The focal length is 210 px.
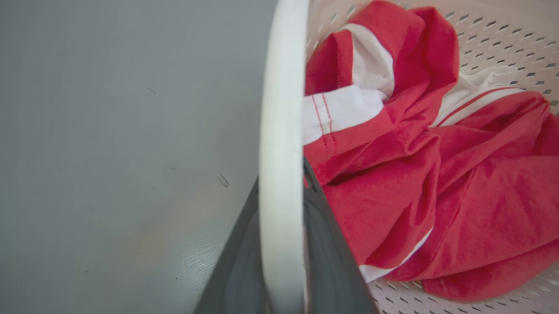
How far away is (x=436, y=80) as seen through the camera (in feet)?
0.473

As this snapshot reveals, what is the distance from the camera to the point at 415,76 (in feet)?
0.483

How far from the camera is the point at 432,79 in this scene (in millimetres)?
145

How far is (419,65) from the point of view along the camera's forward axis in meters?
0.147

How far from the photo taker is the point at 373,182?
0.130m

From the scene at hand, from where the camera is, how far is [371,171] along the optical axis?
13.6 cm

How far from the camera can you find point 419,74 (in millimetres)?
147

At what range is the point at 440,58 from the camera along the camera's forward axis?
13.7 cm
